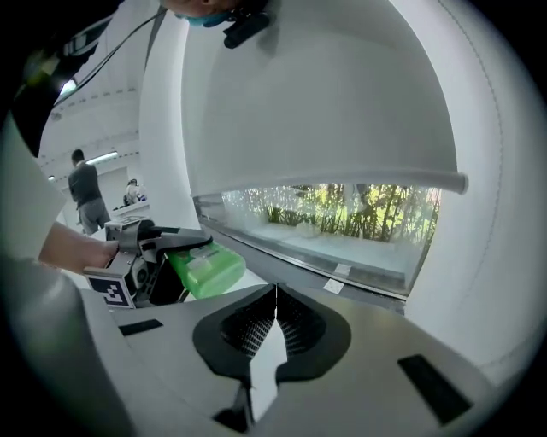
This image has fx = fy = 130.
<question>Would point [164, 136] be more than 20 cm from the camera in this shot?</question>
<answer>Yes.</answer>
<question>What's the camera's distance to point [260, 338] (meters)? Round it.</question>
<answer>Depth: 0.08 m.</answer>
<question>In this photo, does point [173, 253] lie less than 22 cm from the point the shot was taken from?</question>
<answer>Yes.</answer>
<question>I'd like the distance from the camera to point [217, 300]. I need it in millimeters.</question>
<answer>Somewhere near 71 mm.</answer>
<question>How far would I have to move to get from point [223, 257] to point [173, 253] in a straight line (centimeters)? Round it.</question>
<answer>Looks like 8 cm.</answer>
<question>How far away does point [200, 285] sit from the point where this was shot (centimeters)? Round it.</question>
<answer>The depth is 13 cm.</answer>
